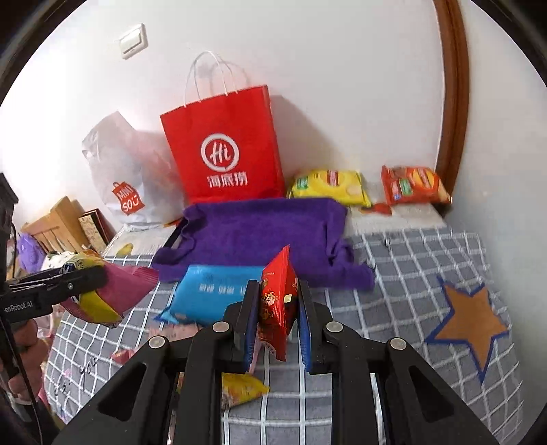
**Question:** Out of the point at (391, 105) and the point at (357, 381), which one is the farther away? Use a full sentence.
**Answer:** Of the point at (391, 105) and the point at (357, 381), the more distant from the viewpoint is the point at (391, 105).

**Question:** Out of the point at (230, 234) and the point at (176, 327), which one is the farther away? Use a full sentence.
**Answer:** Of the point at (230, 234) and the point at (176, 327), the more distant from the viewpoint is the point at (230, 234).

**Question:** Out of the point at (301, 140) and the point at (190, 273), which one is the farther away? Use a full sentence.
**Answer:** Of the point at (301, 140) and the point at (190, 273), the more distant from the viewpoint is the point at (301, 140).

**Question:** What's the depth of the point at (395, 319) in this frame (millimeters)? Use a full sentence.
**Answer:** The distance from the camera to the point at (395, 319) is 239 millimeters.

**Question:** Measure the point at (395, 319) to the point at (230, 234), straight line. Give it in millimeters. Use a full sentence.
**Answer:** A straight line from the point at (395, 319) to the point at (230, 234) would be 342 millimeters long.

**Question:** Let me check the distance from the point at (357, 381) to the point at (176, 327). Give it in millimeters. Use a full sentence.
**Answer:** The 3D distance between the point at (357, 381) and the point at (176, 327) comes to 259 millimeters.

